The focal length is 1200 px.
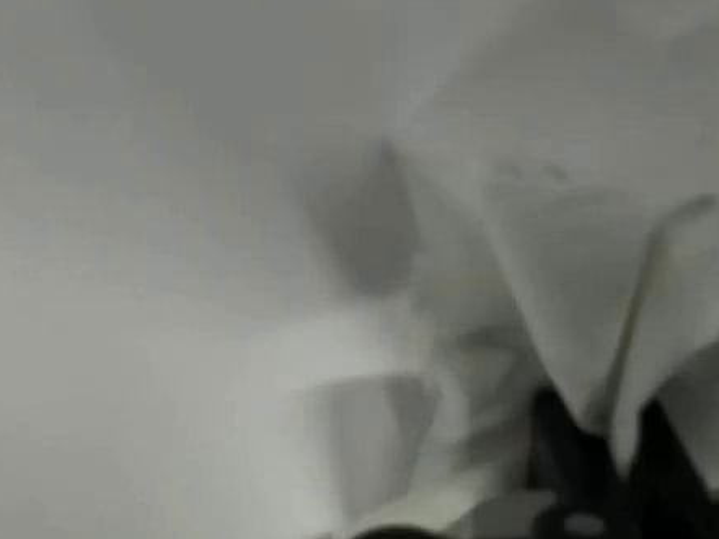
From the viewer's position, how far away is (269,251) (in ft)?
0.542

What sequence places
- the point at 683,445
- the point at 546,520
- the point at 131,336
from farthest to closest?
the point at 131,336 → the point at 683,445 → the point at 546,520

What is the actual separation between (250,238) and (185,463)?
3.8 centimetres

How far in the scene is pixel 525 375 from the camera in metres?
0.163

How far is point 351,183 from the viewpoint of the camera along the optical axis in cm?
16.2

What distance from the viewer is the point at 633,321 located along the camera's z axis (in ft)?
0.496

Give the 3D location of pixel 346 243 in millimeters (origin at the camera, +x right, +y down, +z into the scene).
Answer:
(-2, -4, 166)

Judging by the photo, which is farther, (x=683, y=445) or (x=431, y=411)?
(x=431, y=411)

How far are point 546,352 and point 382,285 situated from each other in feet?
0.089

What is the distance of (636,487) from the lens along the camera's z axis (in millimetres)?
139

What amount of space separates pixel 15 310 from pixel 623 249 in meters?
0.084

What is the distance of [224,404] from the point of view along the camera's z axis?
0.174 metres

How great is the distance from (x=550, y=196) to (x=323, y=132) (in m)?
0.031

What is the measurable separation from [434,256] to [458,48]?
28 mm

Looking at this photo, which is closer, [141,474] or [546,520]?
[546,520]

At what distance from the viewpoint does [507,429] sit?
168 millimetres

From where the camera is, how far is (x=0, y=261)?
0.540 ft

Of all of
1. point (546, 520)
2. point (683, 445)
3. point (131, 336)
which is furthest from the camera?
point (131, 336)

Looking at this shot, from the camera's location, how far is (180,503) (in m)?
0.181

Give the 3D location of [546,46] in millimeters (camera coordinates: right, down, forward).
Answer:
(24, -29, 156)

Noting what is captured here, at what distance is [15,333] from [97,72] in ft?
0.131

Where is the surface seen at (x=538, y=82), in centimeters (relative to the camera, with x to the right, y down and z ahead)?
(2.4, -2.5, 15.8)
